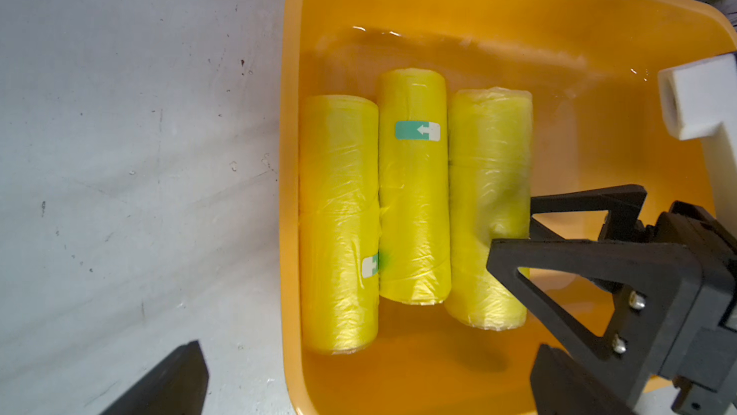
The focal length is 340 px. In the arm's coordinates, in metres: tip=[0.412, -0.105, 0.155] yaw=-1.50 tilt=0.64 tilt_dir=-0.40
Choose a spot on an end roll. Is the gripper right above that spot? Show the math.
End roll: at (339, 223)
Spot straight below the gripper: (335, 297)
Error right in the picture ≈ 0.001 m
Error up in the picture ≈ 0.035 m
Picture right, in the arm's axes = (cos(yaw), sin(yaw)) = (cos(-1.50), sin(-1.50)) = (0.071, -0.997)
Picture up, in the arm's axes = (-sin(yaw), cos(yaw)) = (0.997, 0.071)
Move = error right · picture right + error up · picture up = 0.001 · (0.071, -0.997) + 0.035 · (0.997, 0.071) = (0.035, 0.001) m
New position = tip + move = (0.412, -0.105) + (0.035, 0.001) = (0.447, -0.104) m
Length of the move = √(0.035² + 0.001²) = 0.035 m
Lined up (within 0.02 m)? 0.035 ≥ 0.02, so no
